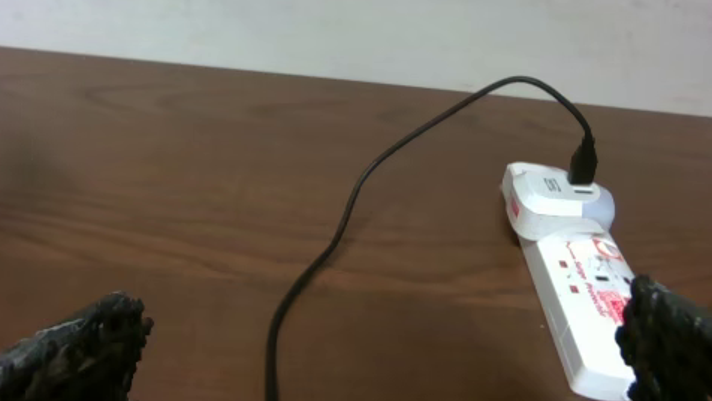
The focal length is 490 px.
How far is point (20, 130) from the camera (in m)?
0.451
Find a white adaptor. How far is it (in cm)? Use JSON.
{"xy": [560, 211], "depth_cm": 32.9}
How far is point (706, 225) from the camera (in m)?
0.413
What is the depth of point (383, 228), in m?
0.373
